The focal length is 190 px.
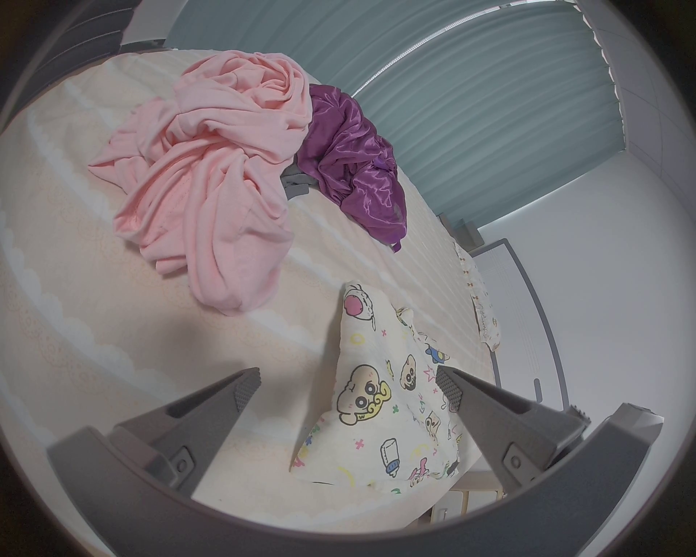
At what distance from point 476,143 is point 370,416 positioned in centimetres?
175.6

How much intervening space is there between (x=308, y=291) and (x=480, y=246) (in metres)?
1.89

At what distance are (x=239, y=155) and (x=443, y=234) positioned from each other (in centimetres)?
133.6

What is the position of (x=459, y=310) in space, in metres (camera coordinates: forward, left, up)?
(0.666, -0.440, -0.127)

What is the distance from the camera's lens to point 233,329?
12.1 cm

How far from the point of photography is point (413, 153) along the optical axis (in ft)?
4.00

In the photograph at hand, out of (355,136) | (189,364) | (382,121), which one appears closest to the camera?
(189,364)

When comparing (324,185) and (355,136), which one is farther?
(324,185)

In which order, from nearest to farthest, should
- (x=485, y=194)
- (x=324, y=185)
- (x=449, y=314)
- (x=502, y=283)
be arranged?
(x=324, y=185) → (x=449, y=314) → (x=502, y=283) → (x=485, y=194)

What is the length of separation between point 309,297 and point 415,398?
6.45 inches

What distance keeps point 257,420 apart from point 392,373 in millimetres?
126

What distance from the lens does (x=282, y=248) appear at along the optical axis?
0.416ft

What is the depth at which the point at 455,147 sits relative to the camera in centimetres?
111.6

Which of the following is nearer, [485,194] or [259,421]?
[259,421]

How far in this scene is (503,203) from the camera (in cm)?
139.0

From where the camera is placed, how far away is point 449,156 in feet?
3.88

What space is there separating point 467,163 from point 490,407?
1.75 metres

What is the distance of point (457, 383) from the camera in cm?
7.3

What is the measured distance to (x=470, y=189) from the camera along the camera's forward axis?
136.5 centimetres

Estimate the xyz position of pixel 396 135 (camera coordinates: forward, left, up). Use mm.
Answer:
(1129, -360, 1036)

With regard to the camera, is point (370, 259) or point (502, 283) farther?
point (502, 283)

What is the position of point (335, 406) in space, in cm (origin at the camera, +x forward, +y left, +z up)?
(12.2, 0.8, -9.4)

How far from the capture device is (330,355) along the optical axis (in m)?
0.17
